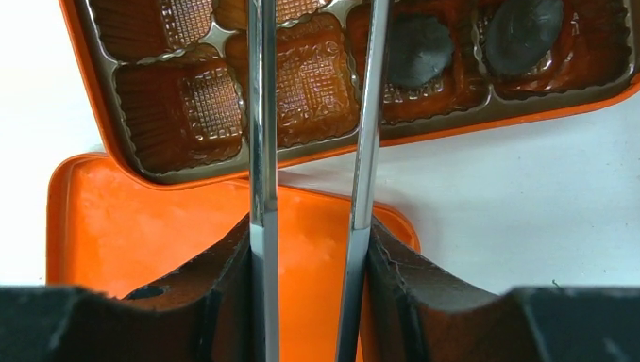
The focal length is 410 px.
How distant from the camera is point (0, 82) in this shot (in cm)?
20.2

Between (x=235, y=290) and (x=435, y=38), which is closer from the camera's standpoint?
(x=235, y=290)

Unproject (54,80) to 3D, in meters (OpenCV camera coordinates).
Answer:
(-0.133, -0.050, 0.199)

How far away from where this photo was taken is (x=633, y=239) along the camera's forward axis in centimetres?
18.8

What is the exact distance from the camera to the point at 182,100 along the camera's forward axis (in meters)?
0.18

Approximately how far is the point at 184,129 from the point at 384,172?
94mm

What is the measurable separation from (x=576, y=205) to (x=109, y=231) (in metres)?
0.23

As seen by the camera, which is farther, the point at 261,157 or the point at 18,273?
the point at 18,273

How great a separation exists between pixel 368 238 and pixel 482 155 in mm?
102

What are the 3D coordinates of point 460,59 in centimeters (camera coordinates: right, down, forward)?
(5.3, -4.6, 15.2)

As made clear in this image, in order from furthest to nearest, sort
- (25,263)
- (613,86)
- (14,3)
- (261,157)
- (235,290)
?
(25,263), (14,3), (613,86), (261,157), (235,290)

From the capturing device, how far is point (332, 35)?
0.17 metres

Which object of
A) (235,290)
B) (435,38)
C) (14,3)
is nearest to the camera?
(235,290)

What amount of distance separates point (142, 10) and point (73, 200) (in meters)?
0.11

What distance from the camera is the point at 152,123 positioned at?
161mm

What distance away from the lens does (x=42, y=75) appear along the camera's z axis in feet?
0.65

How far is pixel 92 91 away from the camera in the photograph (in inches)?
5.43

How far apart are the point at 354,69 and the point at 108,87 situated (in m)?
0.10

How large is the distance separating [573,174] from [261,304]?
0.516 ft

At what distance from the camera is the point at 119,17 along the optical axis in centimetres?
14.8

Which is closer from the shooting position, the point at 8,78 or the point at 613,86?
the point at 613,86

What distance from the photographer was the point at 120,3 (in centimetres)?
14.8

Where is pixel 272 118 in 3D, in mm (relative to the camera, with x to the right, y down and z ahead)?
(-11, -15, 98)
